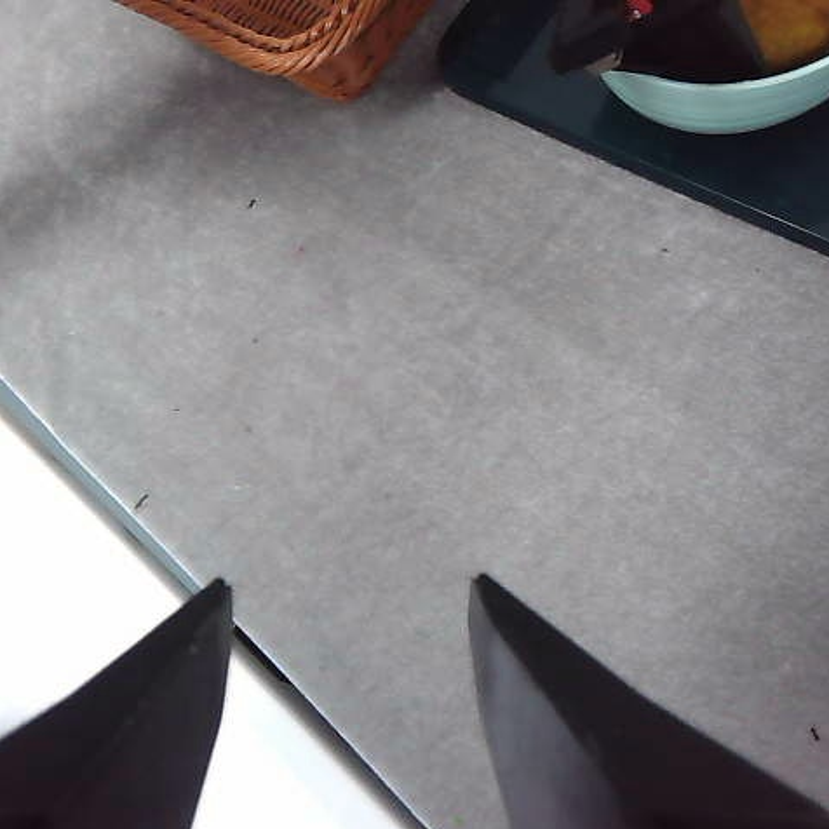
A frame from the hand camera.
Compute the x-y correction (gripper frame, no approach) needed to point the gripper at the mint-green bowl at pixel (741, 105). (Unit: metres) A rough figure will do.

right 0.14 metres, up 0.07 metres

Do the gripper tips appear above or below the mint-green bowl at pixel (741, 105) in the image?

below

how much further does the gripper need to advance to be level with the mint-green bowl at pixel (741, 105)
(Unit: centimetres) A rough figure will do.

19 centimetres

